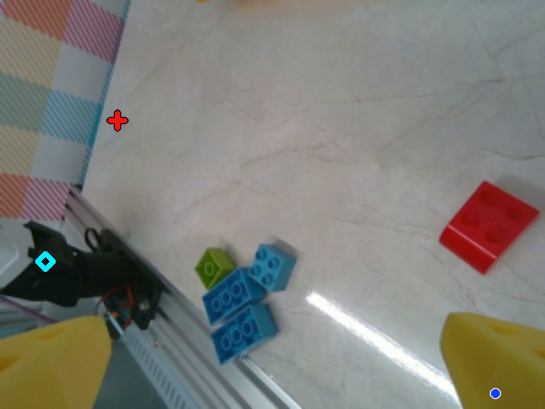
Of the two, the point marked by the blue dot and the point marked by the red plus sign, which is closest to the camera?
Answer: the point marked by the blue dot
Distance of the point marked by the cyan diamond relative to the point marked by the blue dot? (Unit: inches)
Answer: 16.7 in
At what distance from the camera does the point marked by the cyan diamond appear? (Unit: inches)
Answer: 14.7 in
